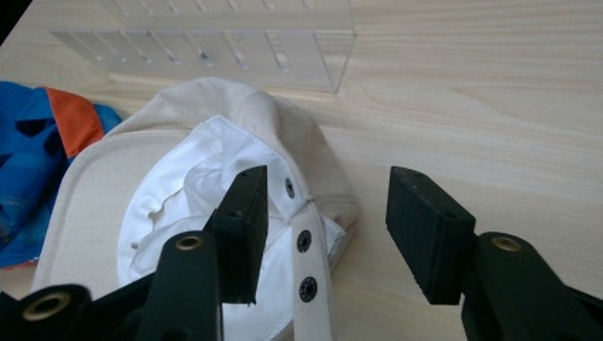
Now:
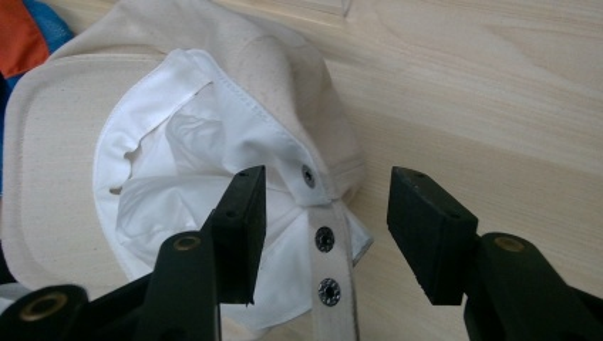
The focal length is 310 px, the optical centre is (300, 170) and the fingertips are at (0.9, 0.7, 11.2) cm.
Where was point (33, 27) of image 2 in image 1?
[96, 121]
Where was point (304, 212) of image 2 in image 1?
[290, 226]
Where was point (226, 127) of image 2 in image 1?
[224, 156]
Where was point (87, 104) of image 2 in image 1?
[125, 173]
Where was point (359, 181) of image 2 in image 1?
[349, 215]
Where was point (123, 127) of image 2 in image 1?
[151, 191]
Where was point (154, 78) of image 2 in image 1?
[181, 149]
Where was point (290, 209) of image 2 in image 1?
[280, 229]
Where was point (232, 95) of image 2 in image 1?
[232, 133]
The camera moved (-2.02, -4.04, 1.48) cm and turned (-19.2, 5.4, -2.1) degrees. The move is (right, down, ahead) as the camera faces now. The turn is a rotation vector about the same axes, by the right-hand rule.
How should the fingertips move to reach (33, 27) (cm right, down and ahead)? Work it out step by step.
In image 1: (96, 121)
Lens distortion: small
Without the rotation = (96, 121) rotated by (19.2, -5.4, 2.1) degrees = (24, -15)
Parallax in y = -15 − 27 = -42 px
Pixels from centre = -15 − 170 = -185 px
Depth = (focal length × move down − pixels from centre × move ahead) ÷ parallax = (310 × (-4.04) − (-185) × 1.48) ÷ (-42) = (-1252.4 − (-273.8)) ÷ (-42) = -978.6 ÷ (-42) = 23.3 cm
Right of the camera ≈ -20.3 cm
Down from the camera ≈ -10.8 cm
From the fingertips = (right, down, depth) − fingertips = (-20.3, -10.8, 23.3) − (0.9, 0.7, 11.2) = (-21.2, -11.5, 12.1) cm
If I closed now, would that point be between the fingertips? no
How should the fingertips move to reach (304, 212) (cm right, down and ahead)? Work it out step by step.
In image 1: (290, 226)
Lens distortion: small
Without the rotation = (290, 226) rotated by (19.2, -5.4, 2.1) degrees = (260, 120)
Parallax in y = 120 − 212 = -92 px
Pixels from centre = 120 − 170 = -50 px
Depth = (focal length × move down − pixels from centre × move ahead) ÷ parallax = (310 × (-4.04) − (-50) × 1.48) ÷ (-92) = (-1252.4 − (-74)) ÷ (-92) = -1178.4 ÷ (-92) = 12.8 cm
Right of the camera = (x − centre x) × depth ÷ focal length = (304 − 300) × 12.8 ÷ 310 = 0.2 cm
Down from the camera = (y − centre y) × depth ÷ focal length = (212 − 170) × 12.8 ÷ 310 = 1.7 cm
From the fingertips = (right, down, depth) − fingertips = (0.2, 1.7, 12.8) − (0.9, 0.7, 11.2) = (-0.7, 1.0, 1.6) cm
If I closed now, would that point be between the fingertips? maybe
